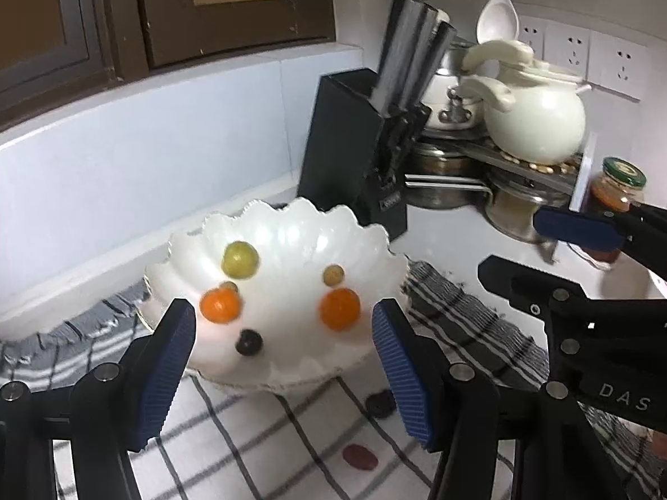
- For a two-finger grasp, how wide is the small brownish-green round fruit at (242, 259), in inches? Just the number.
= 1.8
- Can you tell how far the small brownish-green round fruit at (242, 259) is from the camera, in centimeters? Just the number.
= 41.8
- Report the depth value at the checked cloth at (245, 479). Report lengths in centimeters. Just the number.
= 22.8
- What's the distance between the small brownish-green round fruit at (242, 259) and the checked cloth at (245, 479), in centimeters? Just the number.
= 25.5
